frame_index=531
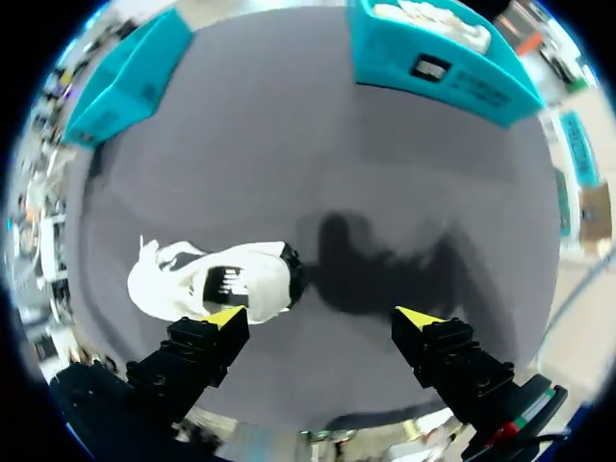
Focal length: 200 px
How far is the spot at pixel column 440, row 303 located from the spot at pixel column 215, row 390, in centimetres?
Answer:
43
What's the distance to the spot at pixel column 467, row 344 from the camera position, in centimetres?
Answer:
6
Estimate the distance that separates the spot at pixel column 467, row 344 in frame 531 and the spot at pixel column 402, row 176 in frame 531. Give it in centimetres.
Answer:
25
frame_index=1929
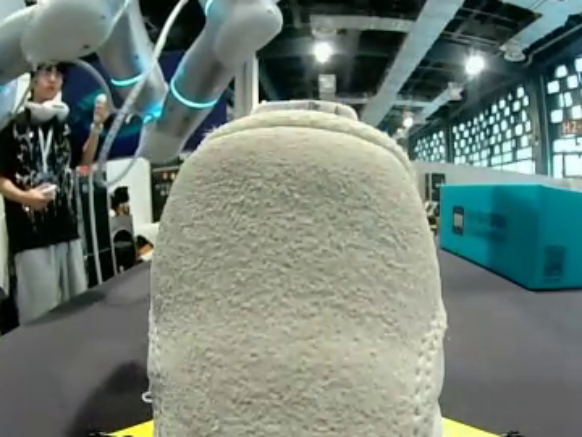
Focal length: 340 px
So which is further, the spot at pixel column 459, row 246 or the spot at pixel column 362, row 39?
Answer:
spot at pixel column 362, row 39
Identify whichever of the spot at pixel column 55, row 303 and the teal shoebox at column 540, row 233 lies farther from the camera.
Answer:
spot at pixel column 55, row 303
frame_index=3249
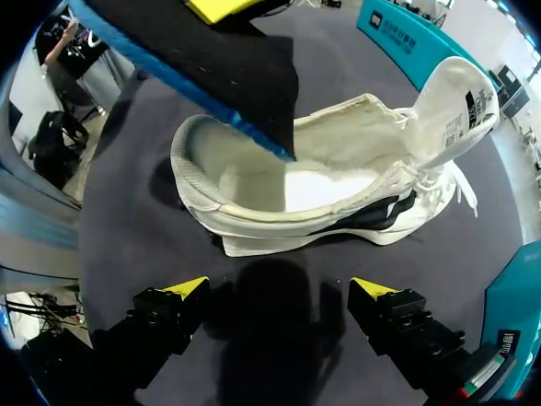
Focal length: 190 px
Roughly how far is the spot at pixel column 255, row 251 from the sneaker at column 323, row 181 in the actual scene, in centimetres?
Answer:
9
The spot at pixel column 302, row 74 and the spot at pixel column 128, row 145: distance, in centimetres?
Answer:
30
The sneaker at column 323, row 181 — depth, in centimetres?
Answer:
18
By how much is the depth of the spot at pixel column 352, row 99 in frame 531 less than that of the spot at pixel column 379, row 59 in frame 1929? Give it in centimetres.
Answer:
625
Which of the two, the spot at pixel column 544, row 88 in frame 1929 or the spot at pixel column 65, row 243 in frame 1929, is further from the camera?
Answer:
spot at pixel column 544, row 88 in frame 1929
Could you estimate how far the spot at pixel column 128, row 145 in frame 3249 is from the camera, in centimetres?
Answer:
23
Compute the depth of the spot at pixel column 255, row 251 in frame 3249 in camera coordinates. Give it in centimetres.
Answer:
17
